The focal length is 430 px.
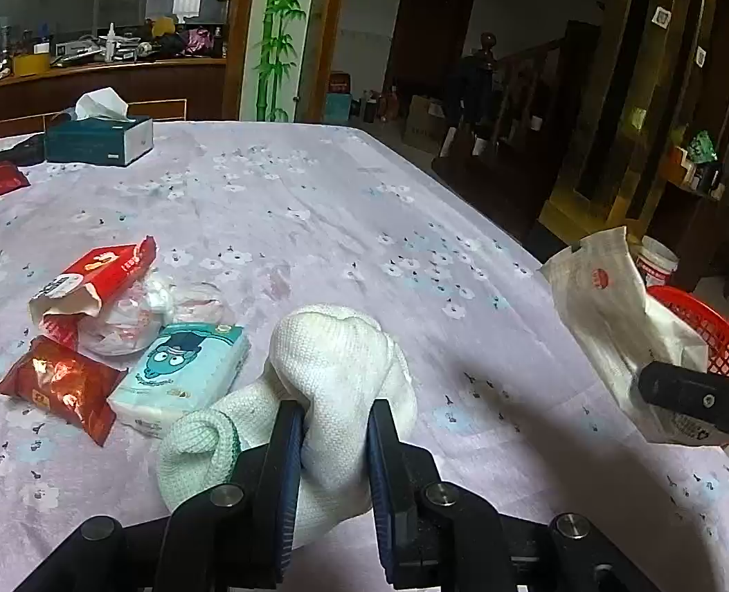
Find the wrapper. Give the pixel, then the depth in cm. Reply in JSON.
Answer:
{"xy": [615, 319], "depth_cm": 16.0}

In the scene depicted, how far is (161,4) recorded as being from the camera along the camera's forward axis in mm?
902

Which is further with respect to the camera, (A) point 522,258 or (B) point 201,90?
(B) point 201,90

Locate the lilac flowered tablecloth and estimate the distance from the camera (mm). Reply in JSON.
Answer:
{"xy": [268, 208], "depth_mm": 440}

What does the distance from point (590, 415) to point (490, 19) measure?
17.982ft

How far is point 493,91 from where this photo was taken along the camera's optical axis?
2.933 metres

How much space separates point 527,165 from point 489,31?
2.748 meters

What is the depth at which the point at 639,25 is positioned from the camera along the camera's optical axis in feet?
4.599

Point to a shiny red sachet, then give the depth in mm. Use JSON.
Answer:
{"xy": [61, 389], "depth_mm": 171}

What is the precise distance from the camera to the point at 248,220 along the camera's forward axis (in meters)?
0.408

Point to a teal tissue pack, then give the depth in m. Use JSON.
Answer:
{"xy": [181, 372], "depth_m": 0.202}

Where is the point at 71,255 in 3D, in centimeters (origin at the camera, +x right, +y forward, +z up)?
(-25.2, 30.4, 3.6)

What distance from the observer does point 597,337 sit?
169 millimetres

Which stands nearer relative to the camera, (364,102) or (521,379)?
(521,379)

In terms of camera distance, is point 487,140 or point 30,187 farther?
point 487,140

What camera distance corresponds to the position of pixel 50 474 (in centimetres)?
15.4

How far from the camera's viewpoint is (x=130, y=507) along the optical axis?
0.512 feet

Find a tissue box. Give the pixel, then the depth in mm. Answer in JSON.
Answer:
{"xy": [98, 139], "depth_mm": 457}

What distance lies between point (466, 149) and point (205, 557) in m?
3.595

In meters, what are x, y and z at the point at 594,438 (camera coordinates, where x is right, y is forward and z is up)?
(0.156, 0.245, -0.094)

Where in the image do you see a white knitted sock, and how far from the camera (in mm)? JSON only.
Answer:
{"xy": [338, 367], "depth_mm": 110}

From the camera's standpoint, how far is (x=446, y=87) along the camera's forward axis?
10.046 ft
